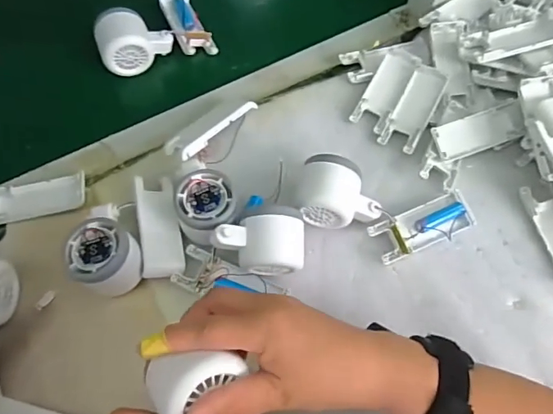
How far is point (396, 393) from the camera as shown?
282mm

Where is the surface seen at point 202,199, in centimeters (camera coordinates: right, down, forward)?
(-6.7, -0.7, 43.0)

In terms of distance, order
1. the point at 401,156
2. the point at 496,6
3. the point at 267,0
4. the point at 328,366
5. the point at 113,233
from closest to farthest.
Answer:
the point at 328,366 → the point at 113,233 → the point at 401,156 → the point at 496,6 → the point at 267,0

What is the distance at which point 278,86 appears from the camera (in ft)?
1.787

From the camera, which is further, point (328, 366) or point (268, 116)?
point (268, 116)

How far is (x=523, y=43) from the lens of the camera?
0.510 meters

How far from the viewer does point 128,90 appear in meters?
0.564

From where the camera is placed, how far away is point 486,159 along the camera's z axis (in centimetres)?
50.7

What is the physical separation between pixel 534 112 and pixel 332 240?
23.6 cm

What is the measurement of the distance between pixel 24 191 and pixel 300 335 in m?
0.337

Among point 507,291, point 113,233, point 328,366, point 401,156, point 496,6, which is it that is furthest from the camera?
point 496,6

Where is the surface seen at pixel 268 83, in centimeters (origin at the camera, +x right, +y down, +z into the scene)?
(-0.9, -14.1, 54.3)

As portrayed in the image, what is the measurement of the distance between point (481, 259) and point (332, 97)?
0.761 feet

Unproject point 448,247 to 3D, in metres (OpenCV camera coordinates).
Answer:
(0.169, 0.040, 0.466)

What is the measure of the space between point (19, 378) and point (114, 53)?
1.119 feet

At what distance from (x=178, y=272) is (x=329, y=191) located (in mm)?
160

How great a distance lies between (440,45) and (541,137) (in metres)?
0.153

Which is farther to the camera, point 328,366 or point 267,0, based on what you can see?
point 267,0

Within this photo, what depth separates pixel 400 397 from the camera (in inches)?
11.11

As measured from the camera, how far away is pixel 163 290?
452mm

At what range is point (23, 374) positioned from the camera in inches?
16.00

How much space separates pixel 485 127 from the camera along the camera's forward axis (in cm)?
49.9

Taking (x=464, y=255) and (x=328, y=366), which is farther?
(x=464, y=255)
